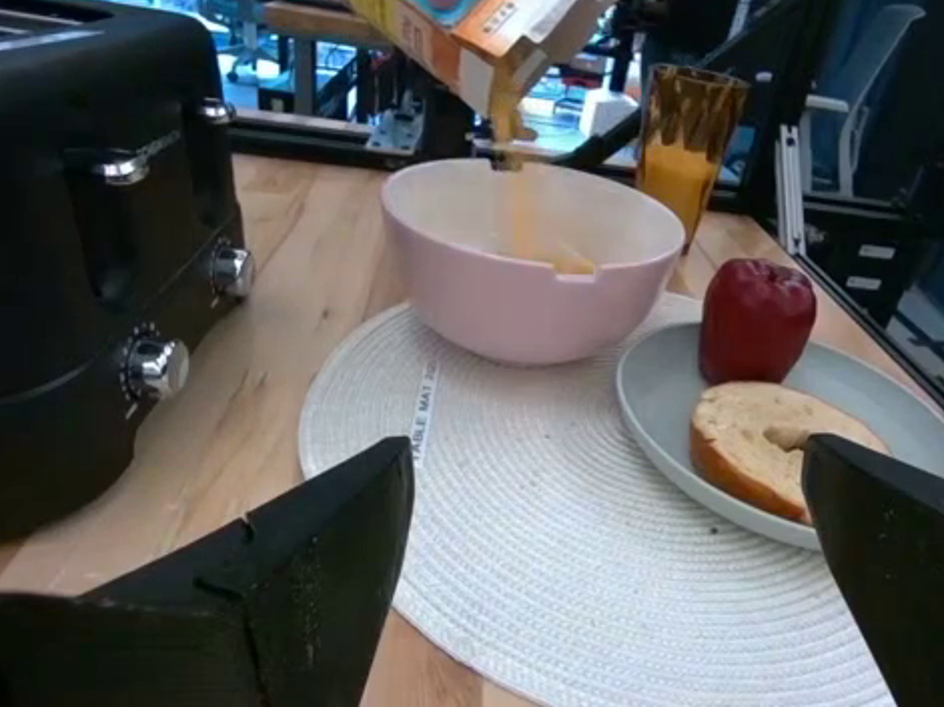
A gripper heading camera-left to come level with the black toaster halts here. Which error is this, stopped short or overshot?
stopped short
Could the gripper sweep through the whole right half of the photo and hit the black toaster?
no
